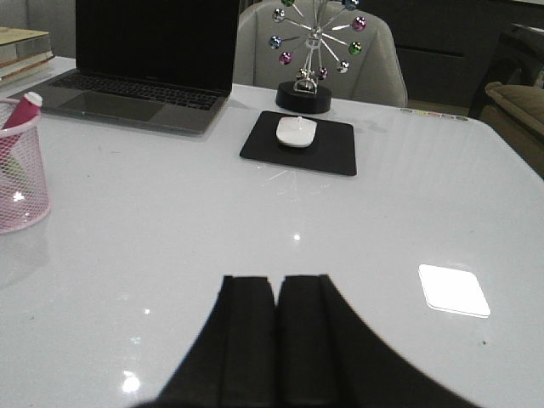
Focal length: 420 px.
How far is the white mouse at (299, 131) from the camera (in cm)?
61.9
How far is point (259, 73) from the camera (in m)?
1.027
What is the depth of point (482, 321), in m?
0.360
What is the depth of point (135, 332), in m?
0.307
